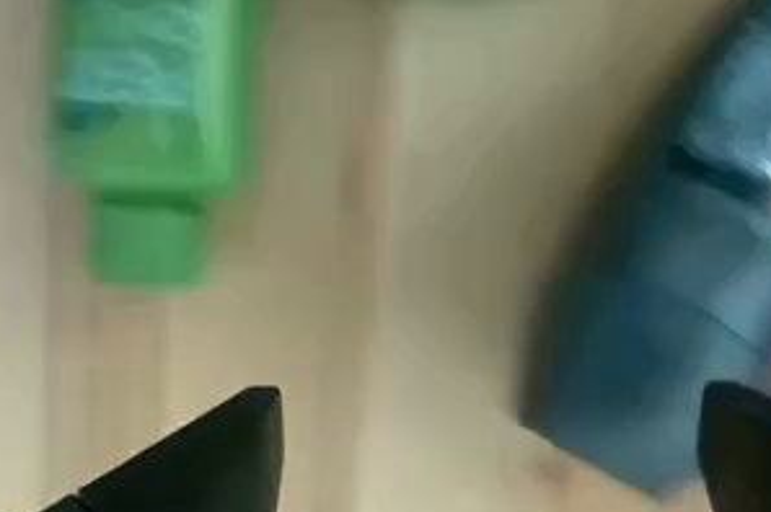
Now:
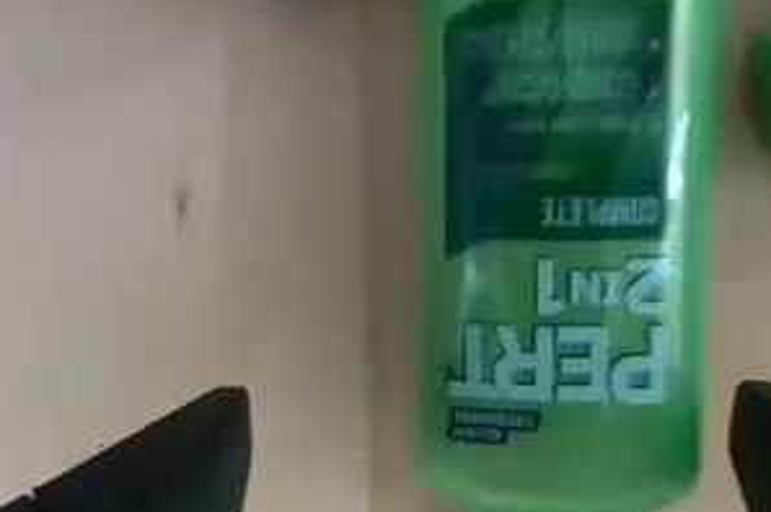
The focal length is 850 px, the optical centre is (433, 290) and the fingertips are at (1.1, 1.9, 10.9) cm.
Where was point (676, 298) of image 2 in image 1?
[214, 41]
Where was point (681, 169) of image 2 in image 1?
out of view
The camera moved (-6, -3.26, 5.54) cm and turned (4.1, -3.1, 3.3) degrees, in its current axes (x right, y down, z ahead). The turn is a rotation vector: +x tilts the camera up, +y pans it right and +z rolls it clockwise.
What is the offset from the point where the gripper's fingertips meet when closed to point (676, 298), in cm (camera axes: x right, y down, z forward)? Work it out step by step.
In image 1: (214, 41)
Lens distortion: small
With the camera's turn undone = (214, 41) rotated by (-4.1, 3.1, -3.3) degrees = (254, 120)
Shift in x = 254 − 676 = -422 px
Pixels from centre = 254 − 433 = -179 px
Depth = (focal length × move right − pixels from centre × move ahead) / shift = (850 × (-6) − (-179) × 5.54) / (-422) = (-5100 − (-991.66)) / (-422) = -4108.34 / (-422) = 9.7 cm
Right of the camera = (x − centre x) × depth / focal length = (676 − 433) × 9.7 / 850 = 2.8 cm
Down from the camera = (y − centre y) × depth / focal length = (298 − 290) × 9.7 / 850 = 0.1 cm
Offset = (right, down, depth) − fingertips = (2.8, 0.1, 9.7) − (1.1, 1.9, 10.9) = (1.7, -1.8, -1.2) cm
Between the fingers? no
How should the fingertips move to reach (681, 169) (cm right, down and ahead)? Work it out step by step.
In image 1: out of view, so can't triangulate
Depth by eye ≈ 9.6 cm
Right of the camera = (x − centre x) × depth / focal length = (681 − 433) × 9.6 / 850 = 2.8 cm
Down from the camera = (y − centre y) × depth / focal length = (169 − 290) × 9.6 / 850 = -1.4 cm
Offset = (right, down, depth) − fingertips = (2.8, -1.4, 9.6) − (1.1, 1.9, 10.9) = (1.7, -3.3, -1.3) cm
Between the fingers? no
